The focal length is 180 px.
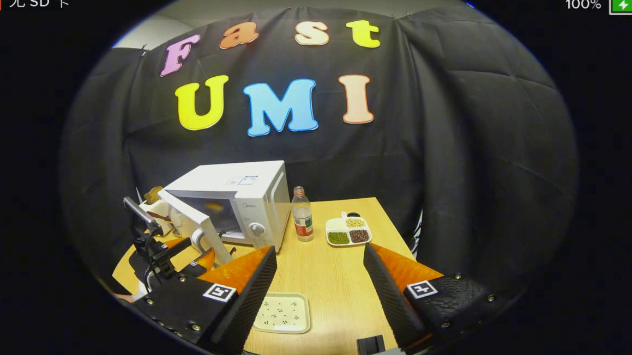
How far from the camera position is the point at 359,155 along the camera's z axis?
2.877 ft

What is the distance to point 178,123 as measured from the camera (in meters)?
0.701

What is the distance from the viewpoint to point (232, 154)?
0.820m

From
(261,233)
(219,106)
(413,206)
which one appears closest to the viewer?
(261,233)

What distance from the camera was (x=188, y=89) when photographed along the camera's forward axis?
2.083 ft

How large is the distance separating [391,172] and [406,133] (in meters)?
0.255

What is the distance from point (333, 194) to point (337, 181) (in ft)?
0.300

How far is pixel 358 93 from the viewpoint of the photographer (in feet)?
2.527

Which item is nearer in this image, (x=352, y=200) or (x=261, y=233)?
(x=261, y=233)

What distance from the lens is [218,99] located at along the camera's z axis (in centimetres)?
69.9

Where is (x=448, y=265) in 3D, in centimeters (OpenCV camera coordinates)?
(64.6, 49.1, 55.9)

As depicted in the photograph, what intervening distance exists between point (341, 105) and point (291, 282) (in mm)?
853

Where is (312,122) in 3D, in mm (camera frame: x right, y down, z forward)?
(-16, -302, 812)

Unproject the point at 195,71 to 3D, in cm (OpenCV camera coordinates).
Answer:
(-66.5, -66.1, 60.3)

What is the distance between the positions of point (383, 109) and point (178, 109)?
3.694 feet

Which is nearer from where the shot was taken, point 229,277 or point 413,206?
point 229,277

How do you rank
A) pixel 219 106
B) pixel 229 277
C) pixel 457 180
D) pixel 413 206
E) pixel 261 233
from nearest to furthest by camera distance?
pixel 229 277 < pixel 261 233 < pixel 457 180 < pixel 219 106 < pixel 413 206

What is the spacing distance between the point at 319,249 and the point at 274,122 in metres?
0.662

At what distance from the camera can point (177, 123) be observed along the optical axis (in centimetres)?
69.8

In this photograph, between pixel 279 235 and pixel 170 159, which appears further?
pixel 170 159

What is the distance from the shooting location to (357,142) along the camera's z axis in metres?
0.854

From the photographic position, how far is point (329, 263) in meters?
0.464

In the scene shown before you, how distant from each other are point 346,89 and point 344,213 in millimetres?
673
